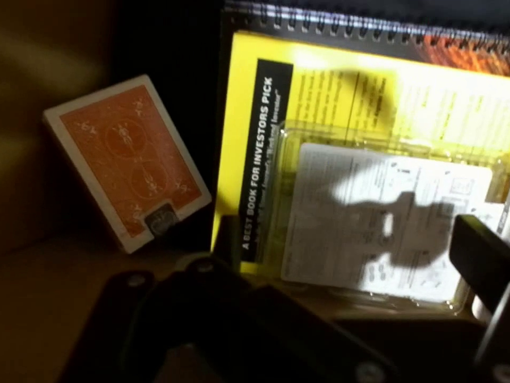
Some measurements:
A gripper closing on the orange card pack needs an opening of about 6.8 centimeters.
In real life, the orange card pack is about 9.7 centimeters long.
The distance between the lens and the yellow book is 22.6 centimeters.
